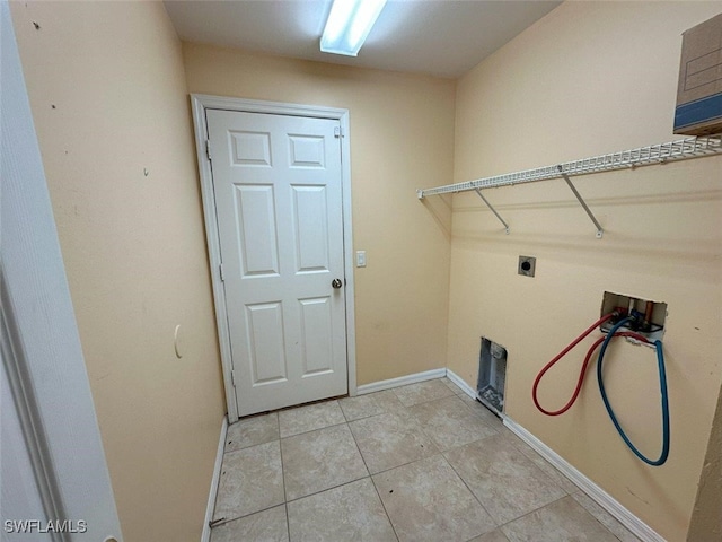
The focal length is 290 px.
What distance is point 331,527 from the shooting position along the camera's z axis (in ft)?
4.52

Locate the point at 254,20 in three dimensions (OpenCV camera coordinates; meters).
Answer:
(-0.56, -1.31, 1.53)

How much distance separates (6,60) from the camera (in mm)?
350

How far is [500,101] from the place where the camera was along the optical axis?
186cm

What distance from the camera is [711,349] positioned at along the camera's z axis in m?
1.06

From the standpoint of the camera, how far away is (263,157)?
1.89 metres

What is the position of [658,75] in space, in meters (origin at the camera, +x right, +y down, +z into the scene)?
(1.16, -0.76, 1.14)

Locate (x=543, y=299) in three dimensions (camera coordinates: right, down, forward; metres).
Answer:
(1.05, 0.17, 1.68)

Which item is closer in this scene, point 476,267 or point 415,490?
point 415,490

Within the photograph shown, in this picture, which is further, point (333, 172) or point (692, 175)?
point (333, 172)

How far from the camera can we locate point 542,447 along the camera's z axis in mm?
1758

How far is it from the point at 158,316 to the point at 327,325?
1.33 m

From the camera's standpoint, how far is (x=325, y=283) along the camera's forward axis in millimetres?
2158

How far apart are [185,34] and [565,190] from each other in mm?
2211

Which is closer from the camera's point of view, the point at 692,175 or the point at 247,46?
the point at 692,175

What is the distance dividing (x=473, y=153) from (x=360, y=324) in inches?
60.3

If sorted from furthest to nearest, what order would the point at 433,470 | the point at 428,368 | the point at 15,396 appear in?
the point at 428,368 > the point at 433,470 > the point at 15,396

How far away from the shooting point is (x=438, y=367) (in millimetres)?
2615

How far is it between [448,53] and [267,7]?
111 centimetres

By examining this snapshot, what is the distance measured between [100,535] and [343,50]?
2.10m

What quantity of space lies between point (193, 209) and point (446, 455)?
6.83 feet

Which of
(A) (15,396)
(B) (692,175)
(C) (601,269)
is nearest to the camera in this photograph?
(A) (15,396)

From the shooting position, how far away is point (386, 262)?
229 cm
